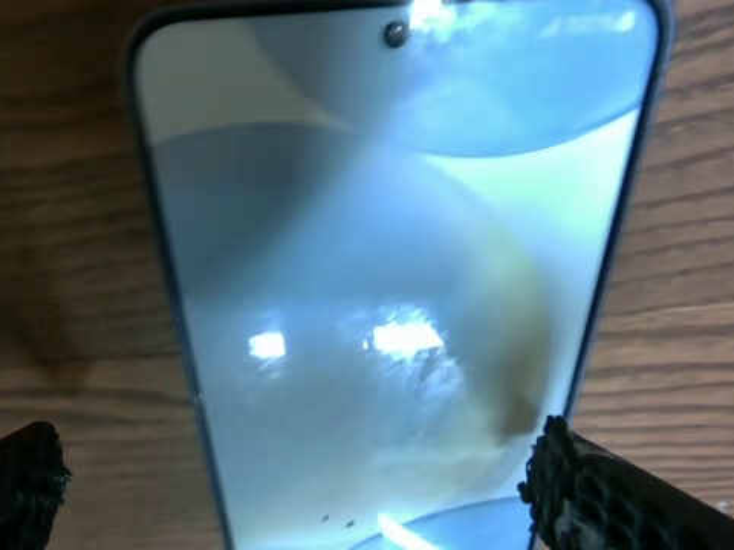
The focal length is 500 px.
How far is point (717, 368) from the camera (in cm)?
10.7
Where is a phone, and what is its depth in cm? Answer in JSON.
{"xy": [390, 142], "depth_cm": 7.4}
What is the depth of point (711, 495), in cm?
12.7
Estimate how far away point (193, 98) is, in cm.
7.0
